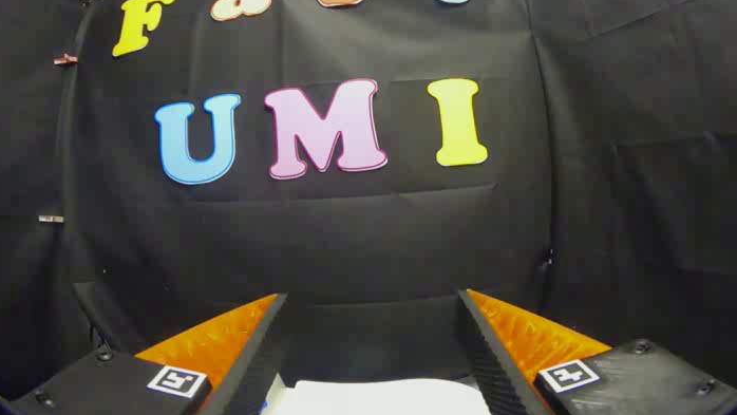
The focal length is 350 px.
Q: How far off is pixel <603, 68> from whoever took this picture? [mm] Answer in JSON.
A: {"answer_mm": 763}
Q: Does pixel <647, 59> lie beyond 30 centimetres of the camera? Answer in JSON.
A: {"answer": true}
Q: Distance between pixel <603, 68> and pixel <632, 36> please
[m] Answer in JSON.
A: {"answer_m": 0.158}
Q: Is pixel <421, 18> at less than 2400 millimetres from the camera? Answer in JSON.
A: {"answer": true}
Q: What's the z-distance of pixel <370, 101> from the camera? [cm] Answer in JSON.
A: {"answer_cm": 95.4}
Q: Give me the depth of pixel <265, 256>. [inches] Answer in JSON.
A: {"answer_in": 37.0}
